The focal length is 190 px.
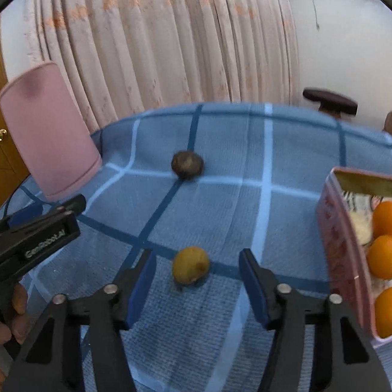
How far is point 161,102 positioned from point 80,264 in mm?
1037

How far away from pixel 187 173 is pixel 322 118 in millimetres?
204

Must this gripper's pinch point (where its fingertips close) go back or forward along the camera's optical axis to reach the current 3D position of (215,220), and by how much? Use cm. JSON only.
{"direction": "forward", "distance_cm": 4.5}

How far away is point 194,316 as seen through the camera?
10.9cm

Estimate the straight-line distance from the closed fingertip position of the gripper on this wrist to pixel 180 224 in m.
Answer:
0.05

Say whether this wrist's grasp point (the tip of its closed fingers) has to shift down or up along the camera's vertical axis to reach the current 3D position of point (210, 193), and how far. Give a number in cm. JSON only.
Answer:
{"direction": "up", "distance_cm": 4.6}

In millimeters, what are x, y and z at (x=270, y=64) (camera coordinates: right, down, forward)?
(737, -1323, 1378)

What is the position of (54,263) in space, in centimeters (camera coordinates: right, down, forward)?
(-16.0, 7.4, 15.3)

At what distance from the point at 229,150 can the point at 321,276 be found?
0.585ft

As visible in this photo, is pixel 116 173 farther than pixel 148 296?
Yes

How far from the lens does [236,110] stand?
237 mm

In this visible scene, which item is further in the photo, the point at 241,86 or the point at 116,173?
the point at 241,86

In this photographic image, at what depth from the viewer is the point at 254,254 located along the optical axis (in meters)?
0.14

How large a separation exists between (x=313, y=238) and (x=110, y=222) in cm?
20.5

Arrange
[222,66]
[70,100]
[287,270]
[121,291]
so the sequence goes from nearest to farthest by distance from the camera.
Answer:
[121,291] → [287,270] → [70,100] → [222,66]

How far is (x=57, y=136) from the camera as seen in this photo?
8.33 inches

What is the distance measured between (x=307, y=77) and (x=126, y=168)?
2480mm

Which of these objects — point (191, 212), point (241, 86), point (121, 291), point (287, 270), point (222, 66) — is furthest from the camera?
point (241, 86)

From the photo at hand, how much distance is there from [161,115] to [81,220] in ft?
0.65

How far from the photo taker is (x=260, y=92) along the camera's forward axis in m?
1.44

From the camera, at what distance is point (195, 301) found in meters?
0.12

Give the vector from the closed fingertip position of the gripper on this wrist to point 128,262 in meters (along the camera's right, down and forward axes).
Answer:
(-0.061, 0.014, 0.023)

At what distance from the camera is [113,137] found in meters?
0.31

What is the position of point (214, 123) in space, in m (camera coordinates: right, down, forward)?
(0.026, -0.100, 0.242)

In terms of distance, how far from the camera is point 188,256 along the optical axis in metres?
0.12

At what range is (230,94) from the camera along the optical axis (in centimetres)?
119.3
